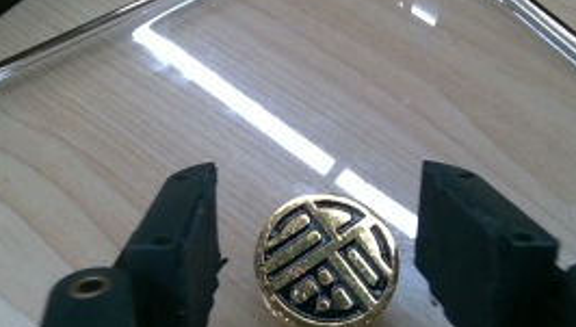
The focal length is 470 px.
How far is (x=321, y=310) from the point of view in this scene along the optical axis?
110 mm

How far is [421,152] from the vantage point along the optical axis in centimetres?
15.3

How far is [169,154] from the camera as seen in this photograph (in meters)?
0.15

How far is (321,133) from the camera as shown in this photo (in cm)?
15.7

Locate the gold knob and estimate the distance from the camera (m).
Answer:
(325, 265), 0.108 m

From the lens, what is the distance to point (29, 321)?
12.9cm

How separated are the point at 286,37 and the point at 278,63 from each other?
0.043 ft

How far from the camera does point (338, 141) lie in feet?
0.51

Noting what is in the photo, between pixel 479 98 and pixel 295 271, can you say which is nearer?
pixel 295 271

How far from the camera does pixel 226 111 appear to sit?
162mm

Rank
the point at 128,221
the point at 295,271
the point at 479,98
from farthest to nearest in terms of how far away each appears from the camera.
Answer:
the point at 479,98 > the point at 128,221 > the point at 295,271

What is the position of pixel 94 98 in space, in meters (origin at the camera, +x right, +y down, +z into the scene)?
(-0.069, -0.023, 0.165)

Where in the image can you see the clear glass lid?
(512,3)

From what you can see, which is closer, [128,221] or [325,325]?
[325,325]

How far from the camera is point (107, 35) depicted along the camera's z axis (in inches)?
7.09

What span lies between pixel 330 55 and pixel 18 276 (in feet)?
0.41

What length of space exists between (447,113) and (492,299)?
0.10m

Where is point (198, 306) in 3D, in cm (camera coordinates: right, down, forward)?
(-1.5, 2.4, 8.0)

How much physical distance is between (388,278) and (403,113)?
0.240ft
